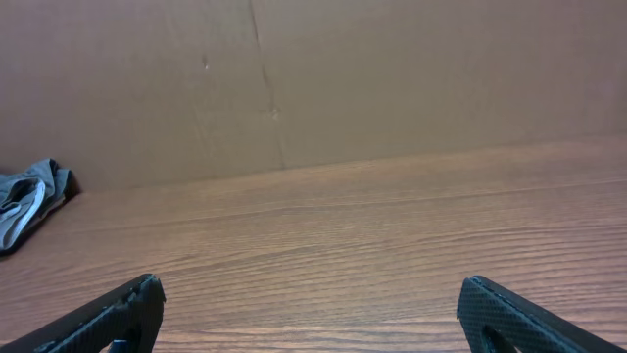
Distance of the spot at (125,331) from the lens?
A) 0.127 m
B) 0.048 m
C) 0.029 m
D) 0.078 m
D
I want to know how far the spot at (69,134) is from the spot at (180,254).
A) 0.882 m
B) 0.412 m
B
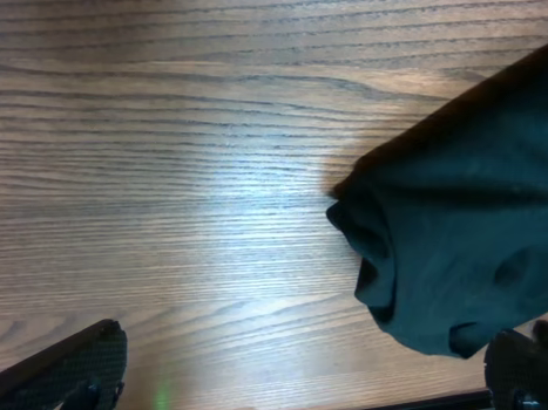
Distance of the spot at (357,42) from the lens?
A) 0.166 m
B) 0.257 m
A
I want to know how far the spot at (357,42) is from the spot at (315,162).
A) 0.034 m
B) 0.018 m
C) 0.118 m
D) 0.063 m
D
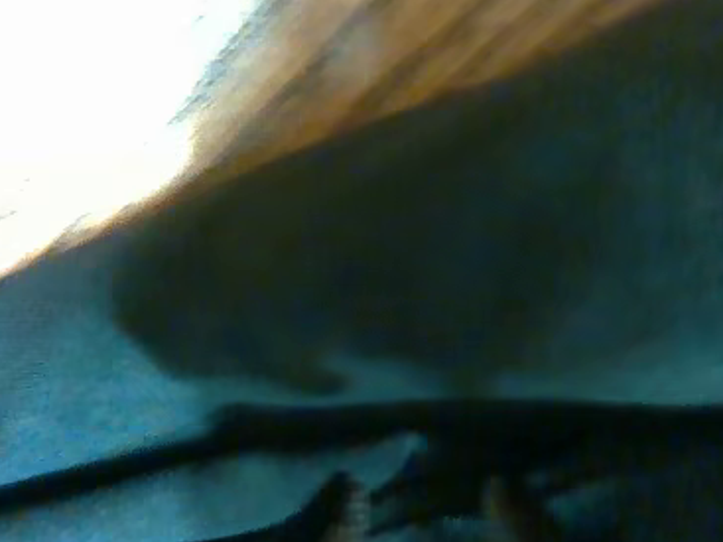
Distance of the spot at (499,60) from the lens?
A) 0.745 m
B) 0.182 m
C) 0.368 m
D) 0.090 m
D
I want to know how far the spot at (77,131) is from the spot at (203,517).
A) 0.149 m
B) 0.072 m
B
